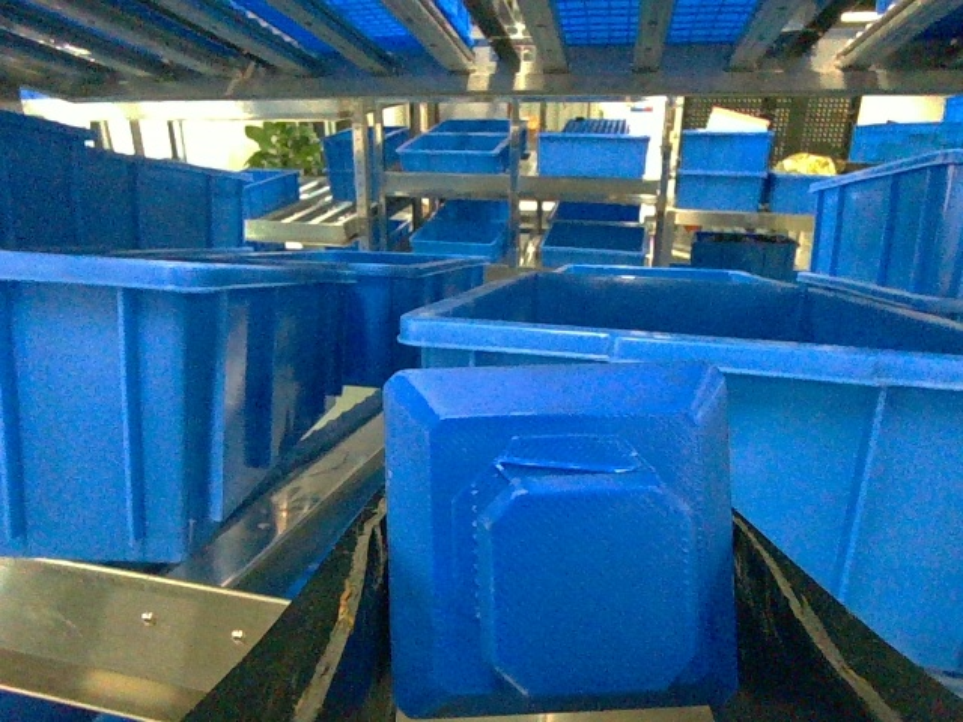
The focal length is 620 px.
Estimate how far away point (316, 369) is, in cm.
57.1
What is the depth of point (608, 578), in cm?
6.9
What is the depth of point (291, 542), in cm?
40.1
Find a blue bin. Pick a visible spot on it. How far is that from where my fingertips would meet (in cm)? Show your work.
Where the fingertips would meet: pixel (548, 512), depth ≈ 10.0 cm
Blue bin: pixel (560, 495), depth ≈ 6.7 cm
Forward = object depth - fingertip depth = 6.7 - 10.0 = -3.3 cm
Right of the fingertips ≈ -0.2 cm
Down from the fingertips ≈ -0.9 cm
Straight-line distance = √(forward² + right² + down²) = √((-3.3)² + (-0.2)² + (-0.9)²) = 3.4 cm
